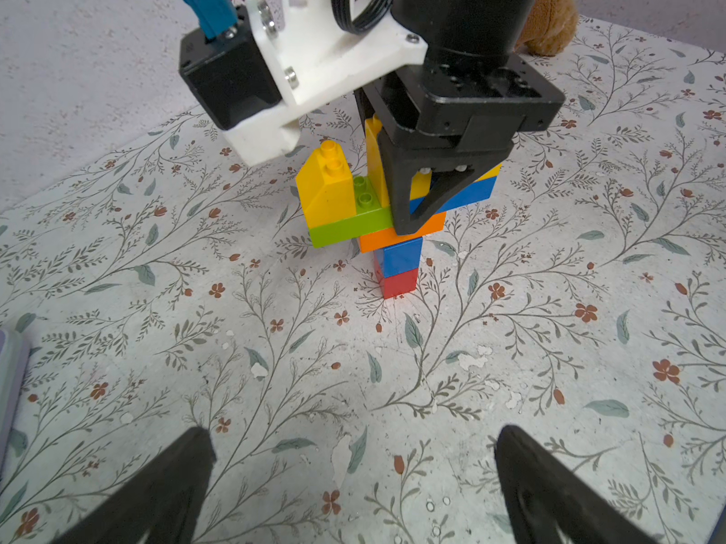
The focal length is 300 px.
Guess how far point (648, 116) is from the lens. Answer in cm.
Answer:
Roughly 36.6 centimeters from the viewpoint.
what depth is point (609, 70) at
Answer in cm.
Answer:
I'd say 41.6 centimeters.
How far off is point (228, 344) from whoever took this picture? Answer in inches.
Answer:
Maybe 11.1 inches.
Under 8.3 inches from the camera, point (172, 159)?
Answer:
no
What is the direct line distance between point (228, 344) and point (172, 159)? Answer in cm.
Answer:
I'd say 28.7 centimeters.
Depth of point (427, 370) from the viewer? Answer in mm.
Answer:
The depth is 252 millimeters.
